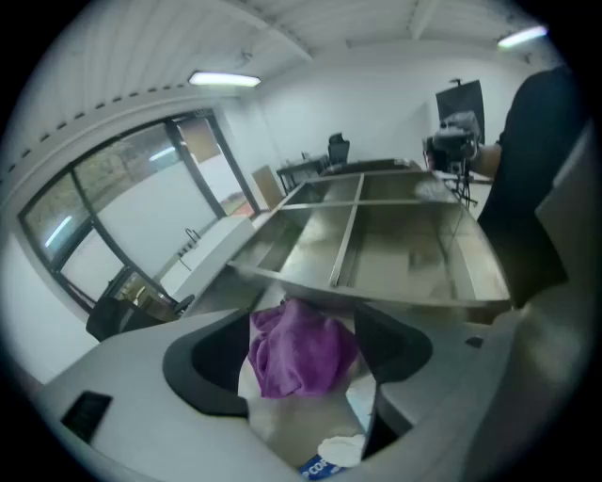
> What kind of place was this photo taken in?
A white-walled indoor workspace
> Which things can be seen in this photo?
Purple cloth, gripper jaws, metal compartments, windows, ceiling lights, chairs
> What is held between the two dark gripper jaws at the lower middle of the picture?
A purple cloth
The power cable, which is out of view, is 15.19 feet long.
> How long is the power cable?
15.19 feet
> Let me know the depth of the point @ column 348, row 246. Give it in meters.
About 0.21 m
